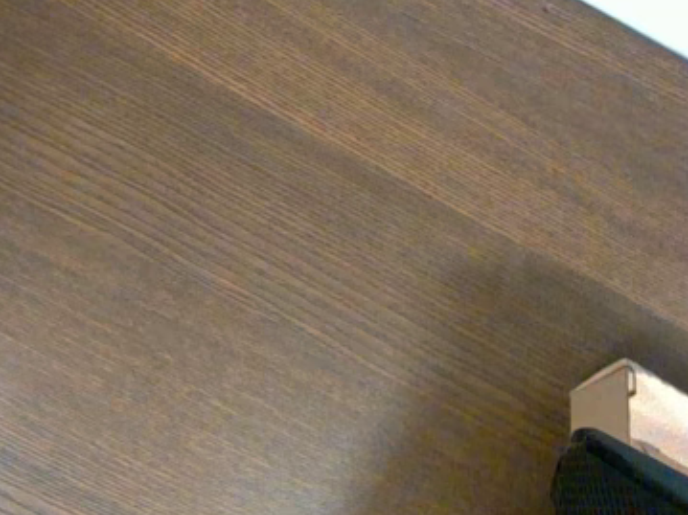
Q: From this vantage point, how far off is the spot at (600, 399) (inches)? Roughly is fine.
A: That's 14 inches.
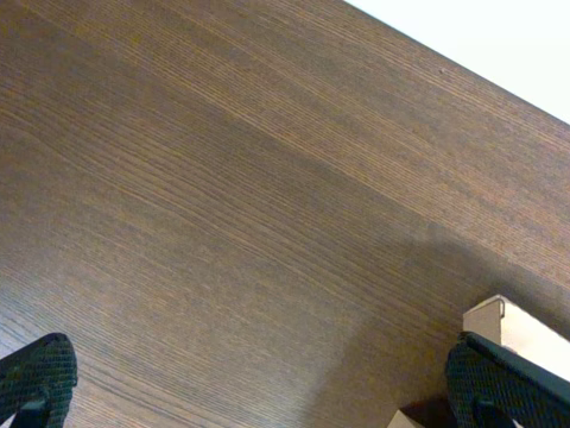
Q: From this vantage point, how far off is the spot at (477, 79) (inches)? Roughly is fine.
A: That's 15 inches.
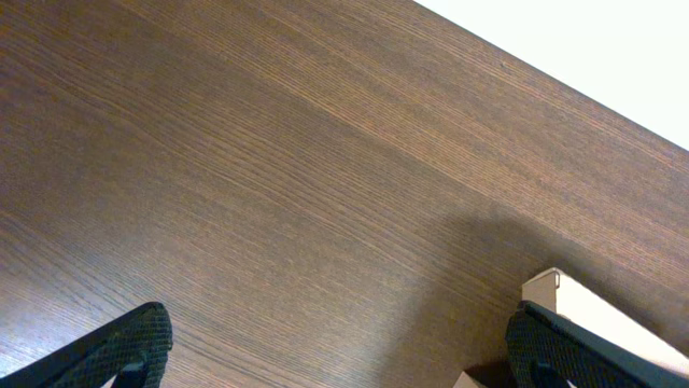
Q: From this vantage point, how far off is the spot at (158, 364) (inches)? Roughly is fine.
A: That's 4 inches.
